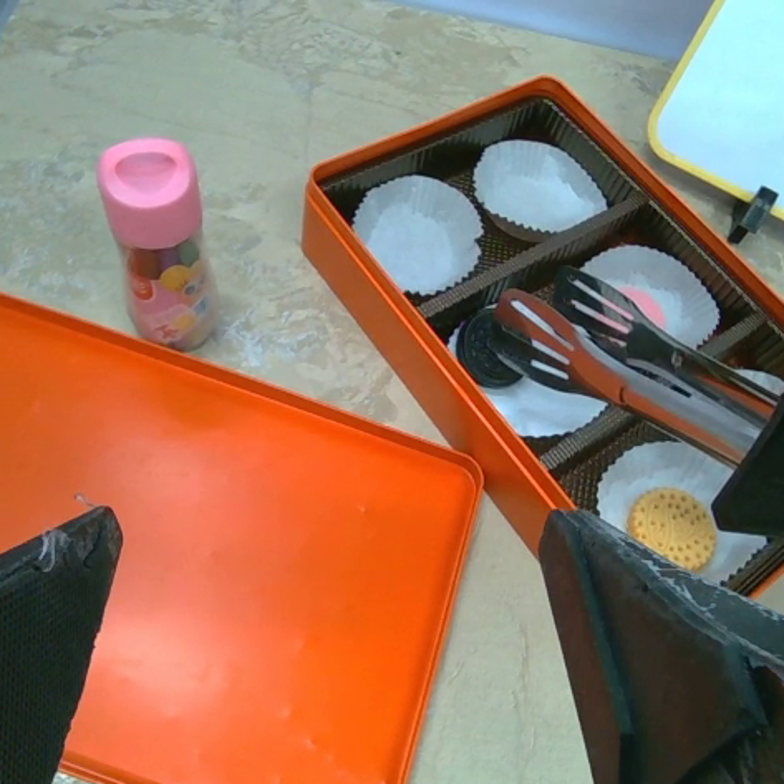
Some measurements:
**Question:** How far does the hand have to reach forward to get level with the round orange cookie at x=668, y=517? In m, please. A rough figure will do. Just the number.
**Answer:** 0.13

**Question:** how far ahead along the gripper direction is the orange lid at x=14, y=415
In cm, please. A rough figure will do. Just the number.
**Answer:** 16

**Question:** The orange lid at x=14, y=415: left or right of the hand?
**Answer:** left

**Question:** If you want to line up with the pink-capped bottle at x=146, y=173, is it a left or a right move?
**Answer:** left

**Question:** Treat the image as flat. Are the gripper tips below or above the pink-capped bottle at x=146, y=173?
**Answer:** below

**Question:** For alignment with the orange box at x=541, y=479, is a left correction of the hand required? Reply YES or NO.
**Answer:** NO

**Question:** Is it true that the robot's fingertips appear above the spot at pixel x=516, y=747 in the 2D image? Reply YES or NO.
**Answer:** YES

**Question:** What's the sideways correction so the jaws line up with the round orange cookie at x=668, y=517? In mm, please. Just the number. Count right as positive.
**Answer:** +162

